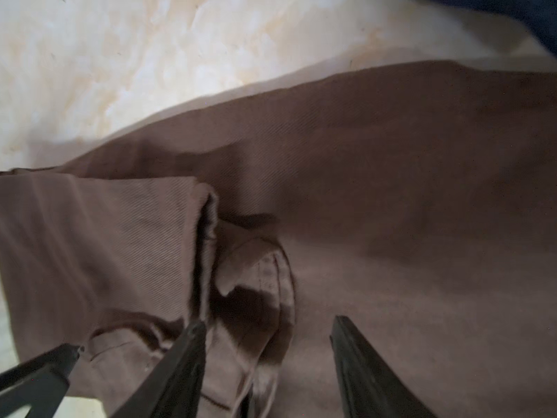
Query: Guess how far the surface at (53, 399) is from the lens. No need to be exact.
Result: Approx. 13 centimetres
Query: Guess how far the surface at (222, 279) is from the lens. No need to be exact.
Result: Approx. 13 centimetres
Query: Guess how far the surface at (499, 346) is from the lens. No need to be exact.
Result: Approx. 11 centimetres
